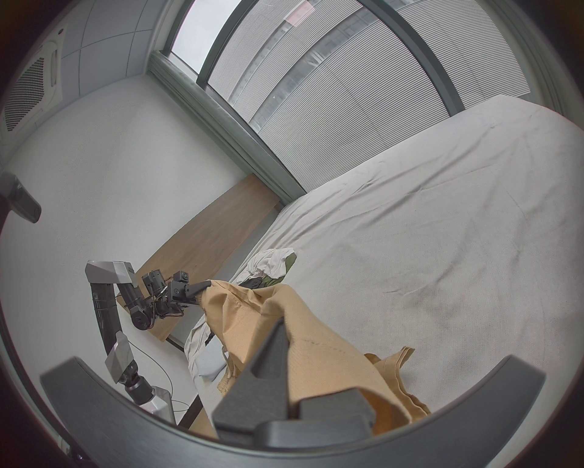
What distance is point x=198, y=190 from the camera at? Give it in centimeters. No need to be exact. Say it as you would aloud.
One hundred seventeen centimetres.
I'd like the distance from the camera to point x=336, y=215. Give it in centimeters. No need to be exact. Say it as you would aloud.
Sixty-four centimetres.
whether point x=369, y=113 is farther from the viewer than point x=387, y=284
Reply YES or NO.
YES.
